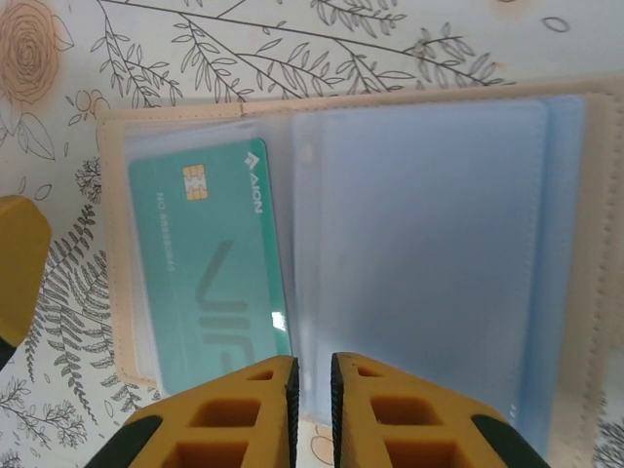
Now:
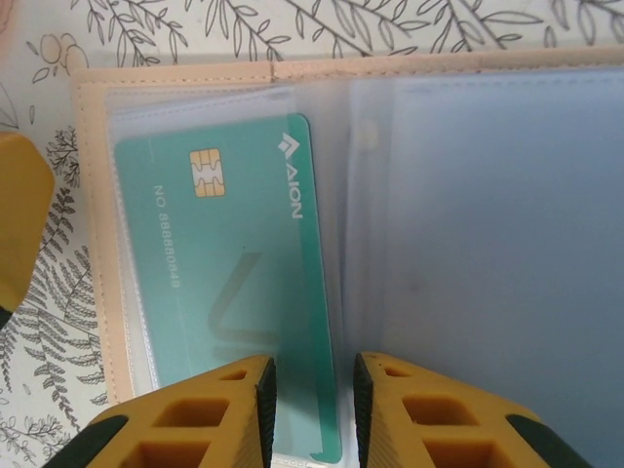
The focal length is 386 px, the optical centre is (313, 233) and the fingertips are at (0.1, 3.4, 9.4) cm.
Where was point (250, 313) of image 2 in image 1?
[226, 288]
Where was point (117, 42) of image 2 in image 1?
[132, 95]
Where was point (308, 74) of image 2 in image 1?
[266, 110]
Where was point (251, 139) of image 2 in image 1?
[225, 156]
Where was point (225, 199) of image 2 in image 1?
[208, 201]
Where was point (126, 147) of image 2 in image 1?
[136, 166]
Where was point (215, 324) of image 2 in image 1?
[201, 298]
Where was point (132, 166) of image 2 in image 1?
[141, 180]
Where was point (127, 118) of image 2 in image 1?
[138, 144]
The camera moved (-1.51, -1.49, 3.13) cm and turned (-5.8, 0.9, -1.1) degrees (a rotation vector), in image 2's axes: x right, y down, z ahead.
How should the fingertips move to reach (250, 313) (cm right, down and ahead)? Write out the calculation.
Same point in image 1: (226, 288)
Lens distortion: small
Without the rotation = (226, 288) rotated by (5.8, -0.9, 1.1) degrees = (220, 247)
Disparity in y = 247 - 313 = -66 px
Pixels from centre = 247 - 233 = 14 px
Depth = (focal length * move down - pixels from centre * move ahead) / disparity = (386 * (-1.49) - 14 * 3.13) / (-66) = (-575.14 - 43.82) / (-66) = -618.96 / (-66) = 9.4 cm
Right of the camera = (x - centre x) * depth / focal length = (250 - 313) * 9.4 / 386 = -1.5 cm
Down from the camera = (y - centre y) * depth / focal length = (313 - 233) * 9.4 / 386 = 1.9 cm
From the fingertips = (right, down, depth) - fingertips = (-1.5, 1.9, 9.4) - (0.1, 3.4, 9.4) = (-1.6, -1.5, 0.0) cm
Between the fingers? maybe
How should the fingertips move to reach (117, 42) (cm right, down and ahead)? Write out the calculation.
Same point in image 1: (132, 95)
Lens distortion: small
Without the rotation = (132, 95) rotated by (5.8, -0.9, 1.1) degrees = (120, 44)
Disparity in x = 120 - 117 = 3 px, too small to triangulate
Depth by eye ≈ 10.3 cm
Right of the camera = (x - centre x) * depth / focal length = (117 - 313) * 10.3 / 386 = -5.2 cm
Down from the camera = (y - centre y) * depth / focal length = (42 - 233) * 10.3 / 386 = -5.1 cm
From the fingertips = (right, down, depth) - fingertips = (-5.2, -5.1, 10.3) - (0.1, 3.4, 9.4) = (-5.3, -8.5, 0.9) cm
Between the fingers? no
